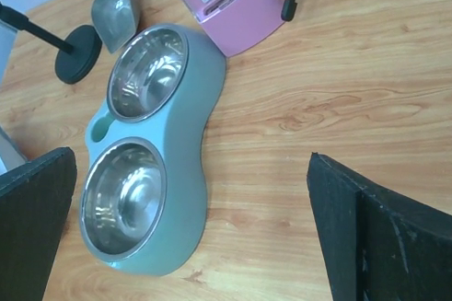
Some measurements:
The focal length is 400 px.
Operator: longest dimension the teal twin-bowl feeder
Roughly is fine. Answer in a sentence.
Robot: I'd say 29 cm.
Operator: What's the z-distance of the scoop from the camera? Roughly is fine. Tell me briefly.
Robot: Close to 61 cm.
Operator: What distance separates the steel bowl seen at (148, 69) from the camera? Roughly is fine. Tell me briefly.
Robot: Roughly 51 cm.
